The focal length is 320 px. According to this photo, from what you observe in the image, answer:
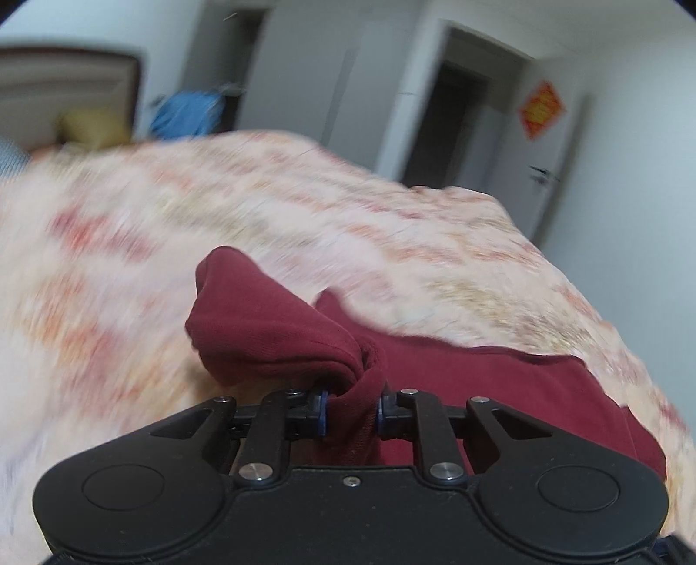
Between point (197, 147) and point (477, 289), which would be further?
point (197, 147)

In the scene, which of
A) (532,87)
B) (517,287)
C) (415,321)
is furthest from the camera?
(532,87)

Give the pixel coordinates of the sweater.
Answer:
[278,334]

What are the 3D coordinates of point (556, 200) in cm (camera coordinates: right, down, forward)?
(163.0, -80.7, 216.7)

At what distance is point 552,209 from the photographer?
220.7 cm

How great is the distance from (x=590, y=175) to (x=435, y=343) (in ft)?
7.798

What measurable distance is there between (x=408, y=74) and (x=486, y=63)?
1.600m

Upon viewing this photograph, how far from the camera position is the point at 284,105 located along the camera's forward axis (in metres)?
2.373

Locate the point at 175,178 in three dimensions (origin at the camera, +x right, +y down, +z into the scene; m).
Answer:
(-0.436, -0.298, 0.674)

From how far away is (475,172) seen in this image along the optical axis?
141.27 inches

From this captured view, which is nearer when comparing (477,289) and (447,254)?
(477,289)

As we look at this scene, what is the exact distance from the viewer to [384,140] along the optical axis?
2.518m

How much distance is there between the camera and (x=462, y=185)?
3.763 metres

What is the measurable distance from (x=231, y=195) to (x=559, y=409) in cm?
70.5

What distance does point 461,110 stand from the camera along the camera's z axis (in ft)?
11.906

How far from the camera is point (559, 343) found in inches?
18.19

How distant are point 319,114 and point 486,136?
218.8 cm

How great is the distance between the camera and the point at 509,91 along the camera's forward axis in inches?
119.23
